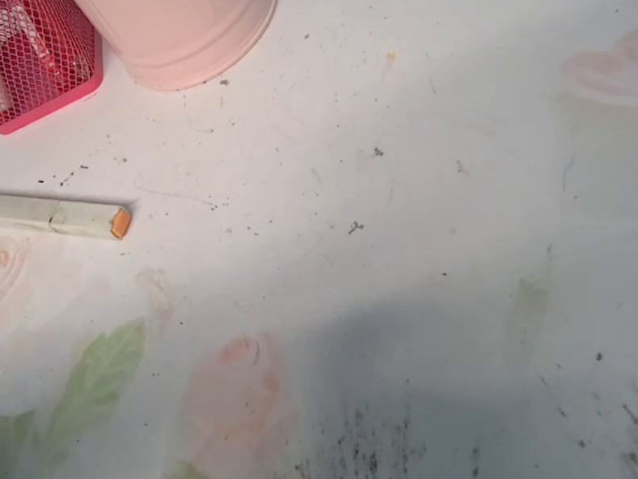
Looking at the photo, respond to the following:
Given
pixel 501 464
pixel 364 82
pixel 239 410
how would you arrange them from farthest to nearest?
pixel 364 82 → pixel 239 410 → pixel 501 464

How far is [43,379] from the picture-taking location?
0.22 metres

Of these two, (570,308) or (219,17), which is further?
(219,17)

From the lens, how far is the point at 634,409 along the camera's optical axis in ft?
0.53

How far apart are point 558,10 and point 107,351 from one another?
0.23 meters

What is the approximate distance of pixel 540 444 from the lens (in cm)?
16.2

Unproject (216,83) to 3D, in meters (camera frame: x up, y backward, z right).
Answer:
(0.072, -0.267, -0.052)

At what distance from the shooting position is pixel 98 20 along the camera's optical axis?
0.24 metres

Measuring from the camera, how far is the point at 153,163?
0.840ft

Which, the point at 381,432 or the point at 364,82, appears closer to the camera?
the point at 381,432

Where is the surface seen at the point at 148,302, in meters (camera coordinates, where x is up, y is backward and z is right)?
(-0.025, -0.222, -0.073)

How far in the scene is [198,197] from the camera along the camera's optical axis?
0.783 ft

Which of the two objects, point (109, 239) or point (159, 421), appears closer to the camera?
point (159, 421)

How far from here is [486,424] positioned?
168 mm

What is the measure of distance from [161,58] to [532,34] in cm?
16.4

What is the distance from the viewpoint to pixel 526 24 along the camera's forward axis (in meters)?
0.23

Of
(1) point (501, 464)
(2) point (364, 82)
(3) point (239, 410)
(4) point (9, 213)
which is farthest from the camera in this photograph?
(4) point (9, 213)

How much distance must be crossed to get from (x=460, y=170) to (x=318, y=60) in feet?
0.29

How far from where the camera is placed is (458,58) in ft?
0.76

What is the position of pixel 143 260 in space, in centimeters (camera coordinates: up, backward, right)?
(-0.9, -23.3, -7.8)

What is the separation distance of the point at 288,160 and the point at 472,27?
3.67 inches

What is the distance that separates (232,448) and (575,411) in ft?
0.36

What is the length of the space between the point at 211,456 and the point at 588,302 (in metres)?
0.13
